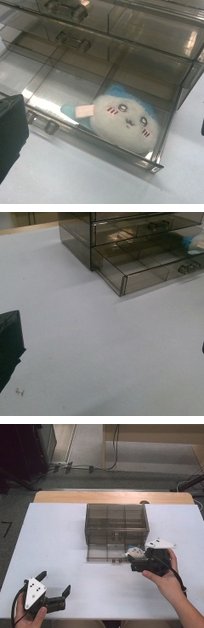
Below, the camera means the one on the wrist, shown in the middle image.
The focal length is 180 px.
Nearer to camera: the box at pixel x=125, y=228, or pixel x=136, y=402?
Closer: pixel x=136, y=402
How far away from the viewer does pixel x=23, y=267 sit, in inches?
Maybe 11.2 inches.
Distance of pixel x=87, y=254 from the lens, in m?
Approximately 0.276 meters.
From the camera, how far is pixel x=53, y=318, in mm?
It's 204 millimeters away.
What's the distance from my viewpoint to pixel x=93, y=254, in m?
That's 0.266 meters.
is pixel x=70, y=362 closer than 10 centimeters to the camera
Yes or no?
No
